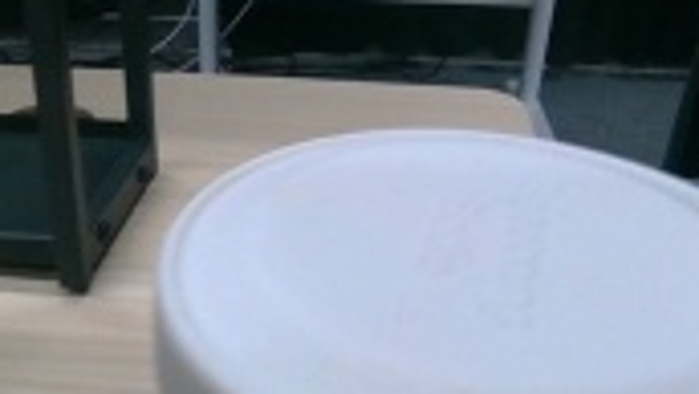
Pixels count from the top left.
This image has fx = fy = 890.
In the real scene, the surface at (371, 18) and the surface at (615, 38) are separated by 0.65 m, point to point.
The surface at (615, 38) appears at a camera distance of 2.47 m.
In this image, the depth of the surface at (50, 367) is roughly 0.22 m.
